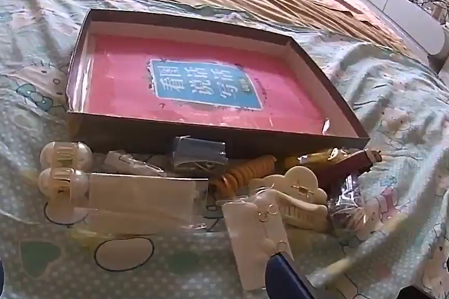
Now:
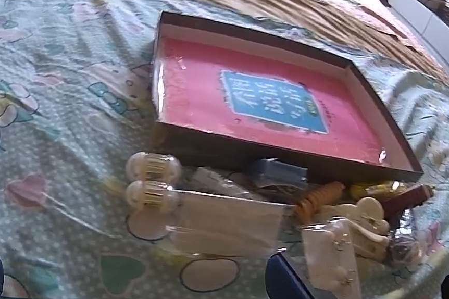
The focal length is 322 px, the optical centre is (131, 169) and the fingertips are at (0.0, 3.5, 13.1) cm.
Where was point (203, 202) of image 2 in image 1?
[111, 184]
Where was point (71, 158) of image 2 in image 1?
out of view
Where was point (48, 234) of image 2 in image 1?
out of view
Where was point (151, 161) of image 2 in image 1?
[60, 149]
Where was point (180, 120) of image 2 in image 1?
[100, 109]
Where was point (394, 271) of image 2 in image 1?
[339, 241]
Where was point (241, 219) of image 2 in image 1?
[151, 197]
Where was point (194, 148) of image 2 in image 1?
[112, 134]
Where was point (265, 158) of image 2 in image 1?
[177, 136]
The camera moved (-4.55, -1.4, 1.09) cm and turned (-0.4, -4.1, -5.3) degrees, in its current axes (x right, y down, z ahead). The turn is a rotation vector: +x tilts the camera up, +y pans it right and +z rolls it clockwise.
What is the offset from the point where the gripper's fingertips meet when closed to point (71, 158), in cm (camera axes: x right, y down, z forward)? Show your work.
Same point in image 1: out of view, so can't triangulate
Depth ≈ 24.5 cm
Right of the camera = (x − centre x) × depth / focal length = (71 − 131) × 24.5 / 322 = -4.6 cm
Down from the camera = (y − centre y) × depth / focal length = (158 − 169) × 24.5 / 322 = -0.8 cm
From the fingertips = (right, down, depth) − fingertips = (-4.6, -0.8, 24.5) − (0.0, 3.5, 13.1) = (-4.6, -4.3, 11.4) cm
Would the fingertips close on that exact spot? no
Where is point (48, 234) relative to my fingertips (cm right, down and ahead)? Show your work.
Same point in image 1: out of view, so can't triangulate
Depth ≈ 21.0 cm
Right of the camera ≈ -5.7 cm
Down from the camera ≈ 4.4 cm
From the fingertips = (right, down, depth) − fingertips = (-5.7, 4.4, 21.0) − (0.0, 3.5, 13.1) = (-5.7, 0.9, 7.9) cm
Would the fingertips close on that exact spot? no
